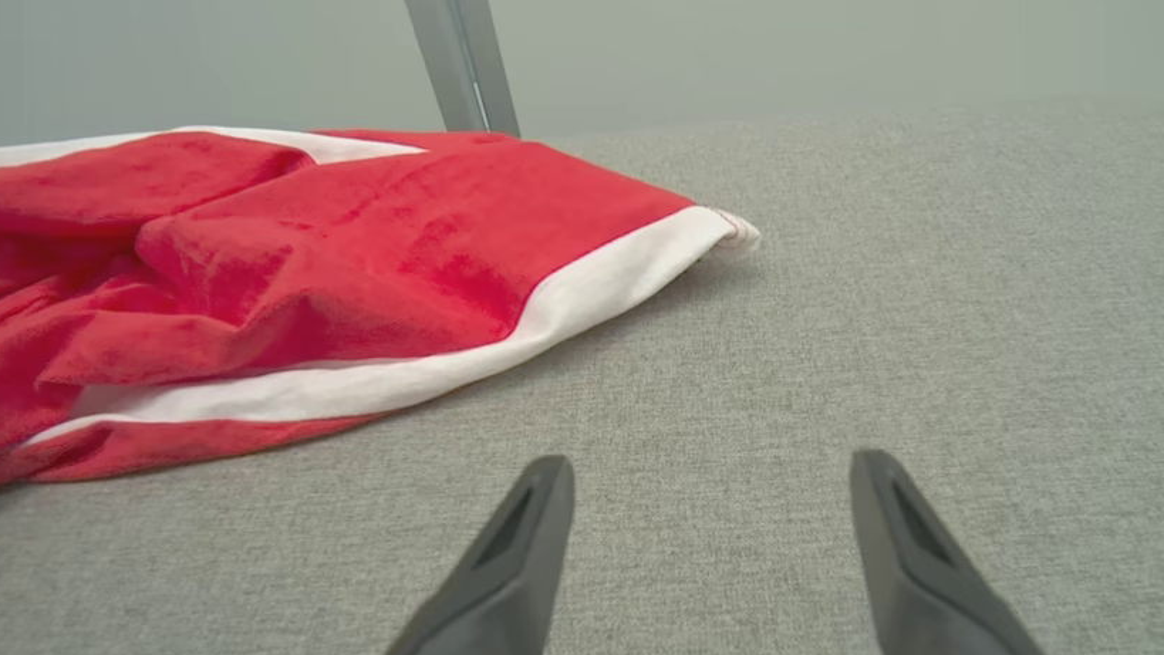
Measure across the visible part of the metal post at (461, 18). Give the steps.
Physical size ≈ 7.4 cm
Opposite edges: (414, 30), (490, 12)
Size in pixels = √((490 − 414)² + (30 − 12)²) = 78 px
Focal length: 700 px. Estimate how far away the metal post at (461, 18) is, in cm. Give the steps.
Depth = focal length × physical size ÷ size in pixels = 700 × 7.4 ÷ 78 = 66.4 cm
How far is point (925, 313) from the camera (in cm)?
23.7
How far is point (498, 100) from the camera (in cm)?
71.2
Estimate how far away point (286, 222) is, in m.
0.237
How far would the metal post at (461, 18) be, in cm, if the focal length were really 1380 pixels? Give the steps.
Depth = focal length × physical size ÷ size in pixels = 1380 × 7.4 ÷ 78 = 130.9 cm
